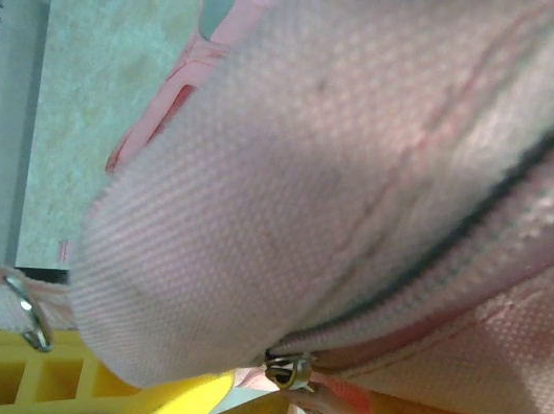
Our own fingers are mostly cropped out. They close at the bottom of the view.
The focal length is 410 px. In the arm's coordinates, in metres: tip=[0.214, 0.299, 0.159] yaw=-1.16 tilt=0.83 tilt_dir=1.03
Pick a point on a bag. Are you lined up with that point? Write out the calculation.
Bag: pixel (460, 272)
Spot straight below the gripper: (482, 366)
Error right in the image ≈ 0.038 m, ignoring height (the point only appears left of the landing spot because of the viewpoint)
Error up in the image ≈ 0.025 m
Image right, in the arm's axes = (cos(yaw), sin(yaw)) = (cos(-1.16), sin(-1.16)) = (0.399, -0.917)
Image up, in the arm's axes = (-sin(yaw), cos(yaw)) = (0.917, 0.399)
Move = error right × image right + error up × image up = 0.038 × (0.399, -0.917) + 0.025 × (0.917, 0.399) = (0.038, -0.025) m
New position = tip + move = (0.214, 0.299) + (0.038, -0.025) = (0.252, 0.274) m
Distance to move = √(0.038² + (-0.025)²) = 0.045 m
Lined up (within 0.02 m)? 0.045 ≥ 0.02, so no
